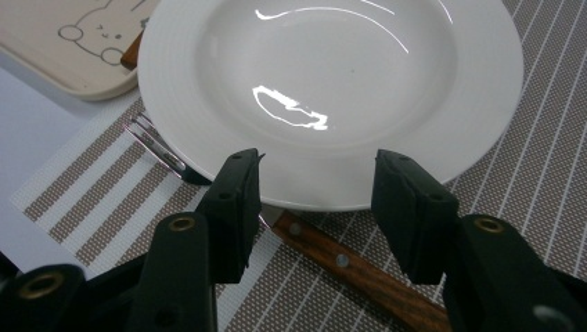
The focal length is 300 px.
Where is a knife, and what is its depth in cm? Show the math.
Location: (410, 307)
Endpoints: (346, 284), (362, 259)
Size in the image = sqrt((362 - 346)**2 + (284 - 259)**2) = 30 px
True size ~ 1.4 cm
Distance from the camera = focal length * true size / size in the image = 300 * 1.4 / 30 = 14.0 cm
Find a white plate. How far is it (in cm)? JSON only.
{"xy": [316, 80], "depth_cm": 19.1}
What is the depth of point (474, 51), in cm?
16.5
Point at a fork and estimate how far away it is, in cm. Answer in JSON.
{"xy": [139, 127], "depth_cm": 19.2}
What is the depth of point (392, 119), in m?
0.174
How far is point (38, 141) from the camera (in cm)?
19.3
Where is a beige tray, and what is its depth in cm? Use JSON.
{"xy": [68, 38], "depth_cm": 22.6}
